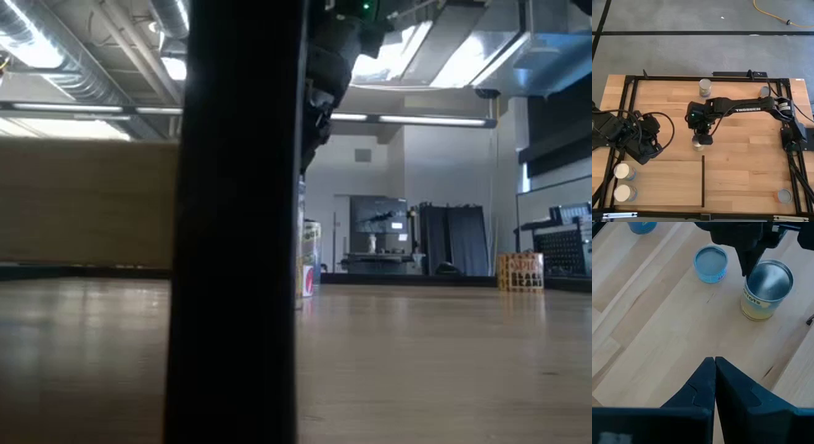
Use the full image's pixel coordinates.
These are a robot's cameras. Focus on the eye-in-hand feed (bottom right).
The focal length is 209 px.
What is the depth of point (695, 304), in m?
0.413
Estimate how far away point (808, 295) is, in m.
0.389
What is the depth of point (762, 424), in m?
0.048
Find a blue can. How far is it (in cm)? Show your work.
Location: (711, 264)
Endpoints: (710, 246), (710, 283)
Apparent span = 283 − 246 = 37 px
True span ≈ 7.2 cm
Distance from the camera = focal length × true span / apparent span = 209 × 7.2 / 37 = 40.7 cm
